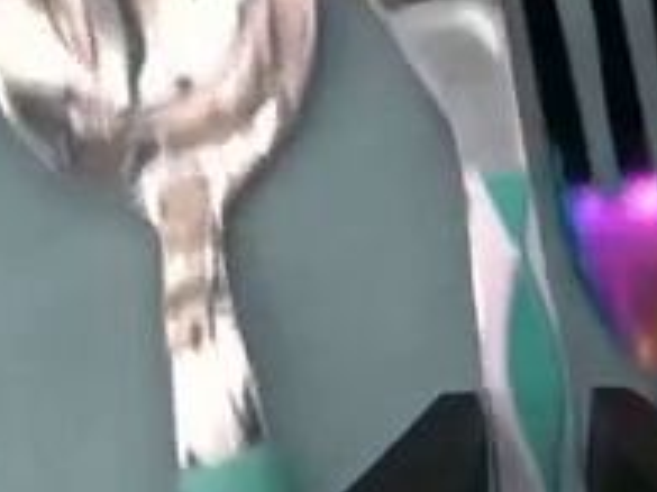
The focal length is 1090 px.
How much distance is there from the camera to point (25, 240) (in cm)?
13.3

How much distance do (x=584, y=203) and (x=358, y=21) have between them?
0.113 feet

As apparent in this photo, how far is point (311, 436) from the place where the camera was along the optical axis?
124 mm

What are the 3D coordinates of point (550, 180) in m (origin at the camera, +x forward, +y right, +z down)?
(0.120, 0.025, -0.007)

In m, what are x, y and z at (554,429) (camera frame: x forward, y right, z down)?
(0.117, 0.025, 0.020)

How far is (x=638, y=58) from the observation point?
4.73 inches

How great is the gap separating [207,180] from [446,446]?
0.162 feet

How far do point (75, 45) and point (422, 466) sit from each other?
68 mm

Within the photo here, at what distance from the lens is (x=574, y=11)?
122 millimetres

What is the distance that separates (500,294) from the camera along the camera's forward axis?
4.73 inches

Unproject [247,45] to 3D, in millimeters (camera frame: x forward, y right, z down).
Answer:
(124, -9, -23)

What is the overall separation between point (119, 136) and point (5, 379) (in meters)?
0.032

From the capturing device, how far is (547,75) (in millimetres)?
122

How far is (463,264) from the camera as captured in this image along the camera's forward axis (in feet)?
0.405

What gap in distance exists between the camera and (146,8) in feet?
0.413

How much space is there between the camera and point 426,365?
0.124 meters

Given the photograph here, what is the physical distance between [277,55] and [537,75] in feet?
0.096

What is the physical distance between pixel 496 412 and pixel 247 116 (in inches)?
1.70
